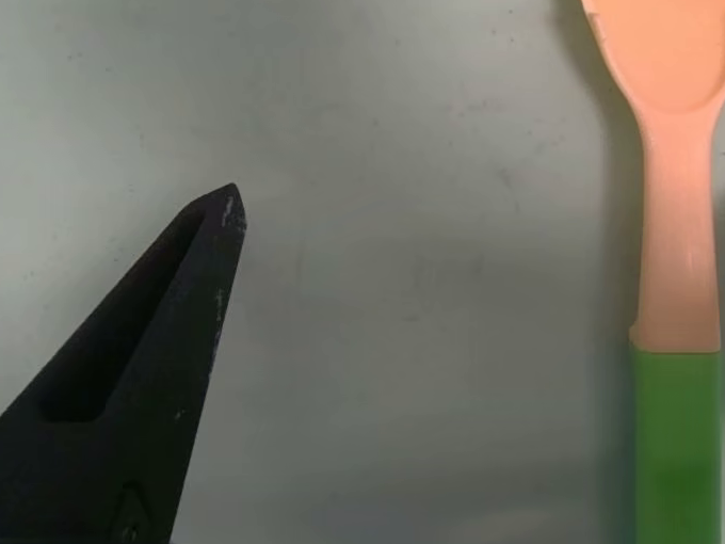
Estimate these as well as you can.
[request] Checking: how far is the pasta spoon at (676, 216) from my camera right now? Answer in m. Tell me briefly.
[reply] It's about 0.117 meters away.
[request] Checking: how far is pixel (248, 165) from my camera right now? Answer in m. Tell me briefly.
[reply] It's about 0.138 meters away.
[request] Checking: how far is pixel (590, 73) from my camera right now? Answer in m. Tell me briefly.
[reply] It's about 0.124 meters away.
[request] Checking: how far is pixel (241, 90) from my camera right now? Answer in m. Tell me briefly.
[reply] It's about 0.138 meters away.
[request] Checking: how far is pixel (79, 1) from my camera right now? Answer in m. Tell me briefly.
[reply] It's about 0.145 meters away.
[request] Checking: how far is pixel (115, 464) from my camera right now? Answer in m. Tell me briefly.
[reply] It's about 0.076 meters away.
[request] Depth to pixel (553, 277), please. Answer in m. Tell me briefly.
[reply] Pixel (553, 277) sits about 0.127 meters away.
